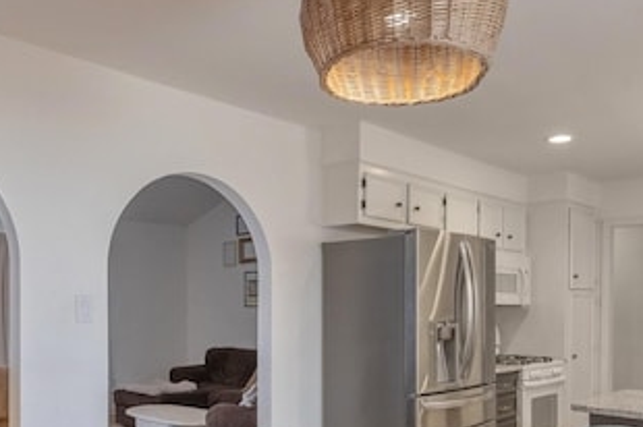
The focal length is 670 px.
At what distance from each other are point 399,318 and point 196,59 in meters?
1.70

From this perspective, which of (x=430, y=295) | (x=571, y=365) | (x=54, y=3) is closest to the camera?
(x=54, y=3)

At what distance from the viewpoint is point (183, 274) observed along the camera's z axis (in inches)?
315

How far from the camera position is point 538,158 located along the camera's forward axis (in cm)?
481

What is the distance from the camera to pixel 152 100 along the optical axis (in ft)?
10.3

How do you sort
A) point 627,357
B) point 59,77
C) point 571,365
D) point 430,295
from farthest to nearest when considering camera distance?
point 627,357 → point 571,365 → point 430,295 → point 59,77

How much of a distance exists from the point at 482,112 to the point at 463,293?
3.32 feet

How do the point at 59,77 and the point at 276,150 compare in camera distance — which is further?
the point at 276,150

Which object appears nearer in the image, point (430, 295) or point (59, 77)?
point (59, 77)

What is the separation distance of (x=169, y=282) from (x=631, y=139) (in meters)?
5.28

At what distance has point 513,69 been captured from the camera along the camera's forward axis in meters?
2.99

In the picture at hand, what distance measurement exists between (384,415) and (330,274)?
2.83 feet

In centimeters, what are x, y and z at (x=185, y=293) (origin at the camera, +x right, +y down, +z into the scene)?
(-165, 98, 797)

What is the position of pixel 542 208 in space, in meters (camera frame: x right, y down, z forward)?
(1.75, -0.02, 5.47)

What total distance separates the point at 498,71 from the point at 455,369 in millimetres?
1665

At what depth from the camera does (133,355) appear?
7.31 m

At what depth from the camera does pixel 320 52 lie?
1356mm

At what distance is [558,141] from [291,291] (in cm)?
195

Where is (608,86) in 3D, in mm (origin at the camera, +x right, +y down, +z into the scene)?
(1317, -573, 3233)

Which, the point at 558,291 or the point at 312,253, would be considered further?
the point at 558,291

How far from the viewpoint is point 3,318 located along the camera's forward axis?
6292 millimetres

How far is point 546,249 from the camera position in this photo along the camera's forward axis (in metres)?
5.40

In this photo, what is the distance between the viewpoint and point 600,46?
2750 mm
